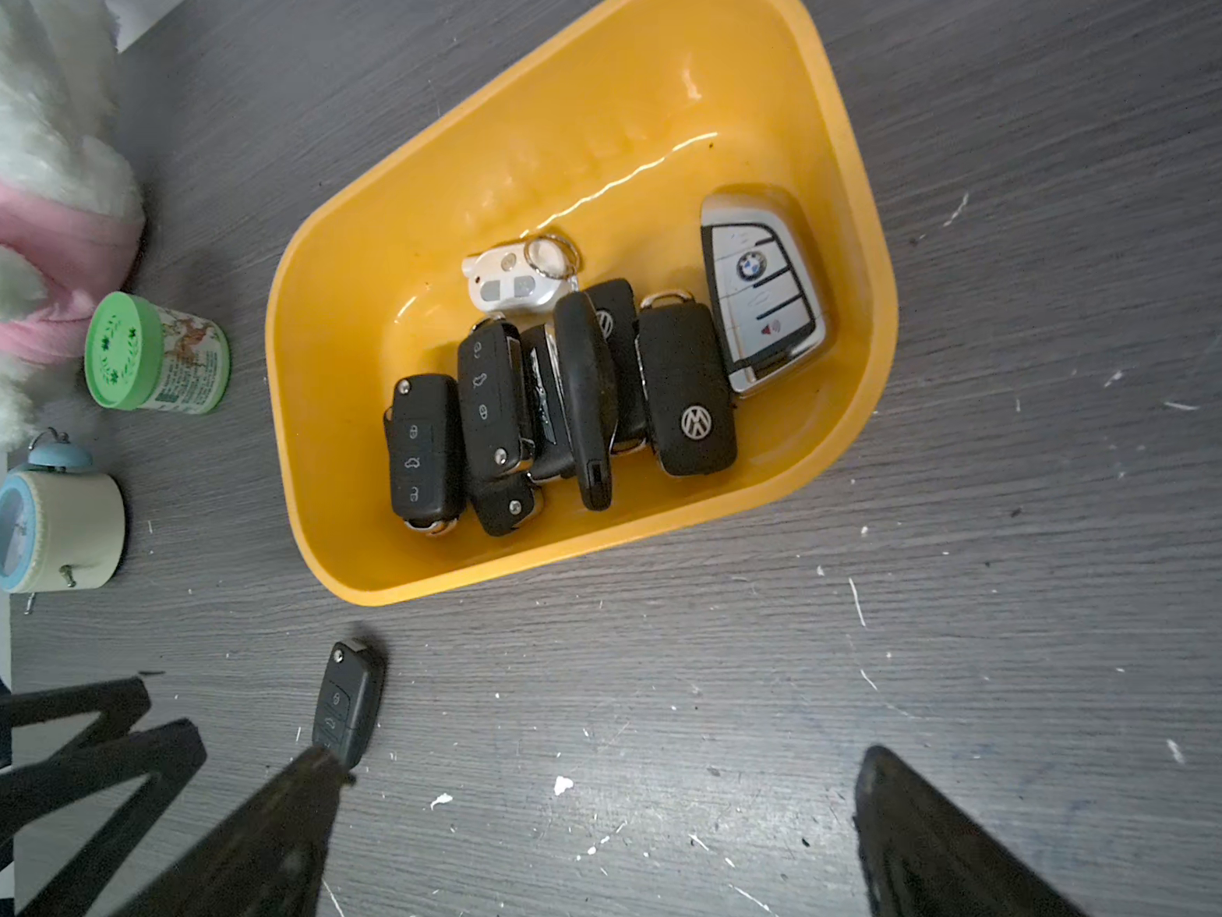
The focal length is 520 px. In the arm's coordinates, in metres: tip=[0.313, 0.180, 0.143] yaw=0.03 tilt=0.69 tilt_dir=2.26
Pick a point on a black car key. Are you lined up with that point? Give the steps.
Black car key: pixel (356, 667)
Where the gripper would land if lowered vertically: (762, 626)
Gap right in the image ≈ -0.214 m
Gap up in the image ≈ -0.038 m
Image right, in the arm's axes = (cos(yaw), sin(yaw)) = (cos(0.03), sin(0.03)) = (1.000, 0.030)
Image up, in the arm's axes = (-sin(yaw), cos(yaw)) = (-0.030, 1.000)
Move = gap right × image right + gap up × image up = -0.214 × (1.000, 0.030) + (-0.038) × (-0.030, 1.000) = (-0.213, -0.044) m
New position = tip + move = (0.313, 0.180) + (-0.213, -0.044) = (0.100, 0.136) m
Distance to move = √((-0.213)² + (-0.044)²) = 0.217 m
Lined up (within 0.02 m)? 0.217 ≥ 0.02, so no
